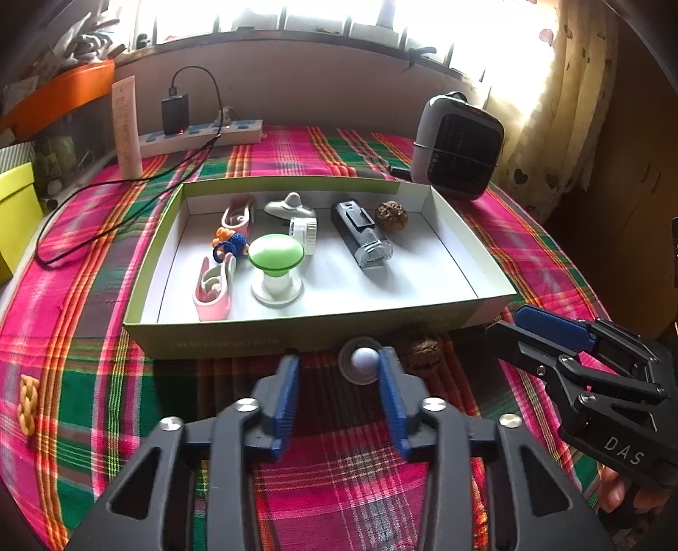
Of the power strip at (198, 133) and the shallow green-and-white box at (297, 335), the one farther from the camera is the power strip.
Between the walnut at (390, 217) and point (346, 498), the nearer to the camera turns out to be point (346, 498).
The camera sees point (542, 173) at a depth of 56 cm.
